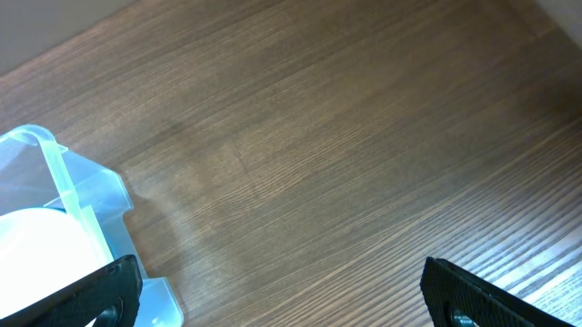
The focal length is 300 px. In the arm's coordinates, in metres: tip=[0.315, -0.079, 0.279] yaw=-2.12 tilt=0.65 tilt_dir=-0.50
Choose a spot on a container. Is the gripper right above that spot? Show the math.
Container: at (31, 172)
Going straight down, the gripper lands at: (297, 239)
Gap right in the picture: about -0.308 m
Gap up in the picture: about 0.074 m
Picture right, in the arm's axes = (cos(yaw), sin(yaw)) = (cos(-2.12), sin(-2.12)) = (-0.522, -0.853)
Picture up, in the arm's axes = (-sin(yaw), cos(yaw)) = (0.853, -0.522)
Move = gap right * picture right + gap up * picture up = -0.308 * (-0.522, -0.853) + 0.074 * (0.853, -0.522) = (0.224, 0.224) m
New position = tip + move = (0.315, -0.079) + (0.224, 0.224) = (0.539, 0.145) m
Length of the move = sqrt(0.224^2 + 0.224^2) = 0.317 m
Lined up (within 0.02 m)? 0.317 >= 0.02, so no
